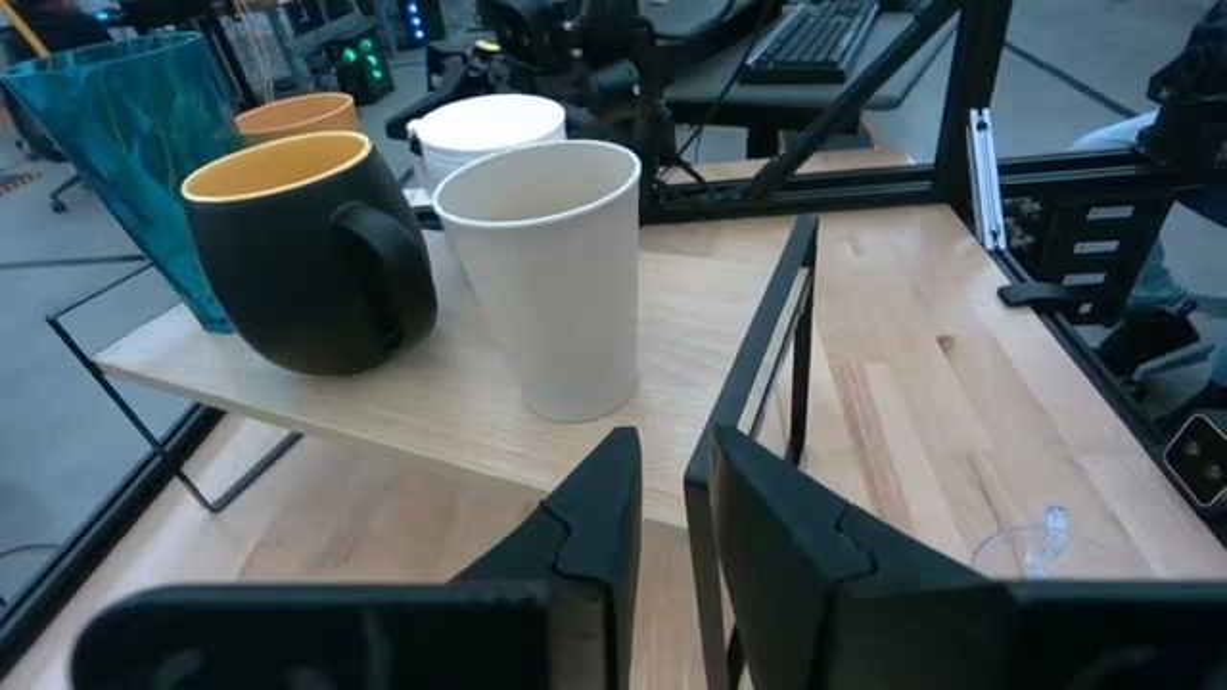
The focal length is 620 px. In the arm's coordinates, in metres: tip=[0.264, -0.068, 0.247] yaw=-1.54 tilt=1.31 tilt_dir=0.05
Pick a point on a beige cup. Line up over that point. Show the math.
Beige cup: at (317, 112)
Going straight down, the gripper lands: below the image
Gap right in the image ≈ -0.218 m
Gap up in the image ≈ 0.358 m
Image right, in the arm's axes = (cos(yaw), sin(yaw)) = (cos(-1.54), sin(-1.54)) = (0.031, -1.000)
Image up, in the arm's axes = (-sin(yaw), cos(yaw)) = (1.000, 0.031)
Move = gap right × image right + gap up × image up = -0.218 × (0.031, -1.000) + 0.358 × (1.000, 0.031) = (0.351, 0.229) m
New position = tip + move = (0.264, -0.068) + (0.351, 0.229) = (0.615, 0.161) m
Distance to move = √(0.351² + 0.229²) = 0.419 m
Lined up already (within 0.02 m)? 0.419 ≥ 0.02, so no
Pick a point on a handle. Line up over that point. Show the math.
Handle: at (397, 286)
Going straight down, the gripper lands: below the image
Gap right in the image ≈ -0.113 m
Gap up in the image ≈ 0.164 m
Image right, in the arm's axes = (cos(yaw), sin(yaw)) = (cos(-1.54), sin(-1.54)) = (0.031, -1.000)
Image up, in the arm's axes = (-sin(yaw), cos(yaw)) = (1.000, 0.031)
Move = gap right × image right + gap up × image up = -0.113 × (0.031, -1.000) + 0.164 × (1.000, 0.031) = (0.160, 0.118) m
New position = tip + move = (0.264, -0.068) + (0.160, 0.118) = (0.424, 0.050) m
Distance to move = √(0.160² + 0.118²) = 0.199 m
Lined up already (within 0.02 m)? 0.199 ≥ 0.02, so no
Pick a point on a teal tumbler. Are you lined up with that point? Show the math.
Teal tumbler: at (125, 98)
Going straight down, the gripper lands: below the image
Gap right in the image ≈ -0.254 m
Gap up in the image ≈ 0.242 m
Image right, in the arm's axes = (cos(yaw), sin(yaw)) = (cos(-1.54), sin(-1.54)) = (0.031, -1.000)
Image up, in the arm's axes = (-sin(yaw), cos(yaw)) = (1.000, 0.031)
Move = gap right × image right + gap up × image up = -0.254 × (0.031, -1.000) + 0.242 × (1.000, 0.031) = (0.234, 0.262) m
New position = tip + move = (0.264, -0.068) + (0.234, 0.262) = (0.498, 0.194) m
Distance to move = √(0.234² + 0.262²) = 0.351 m
Lined up (within 0.02 m)? 0.351 ≥ 0.02, so no
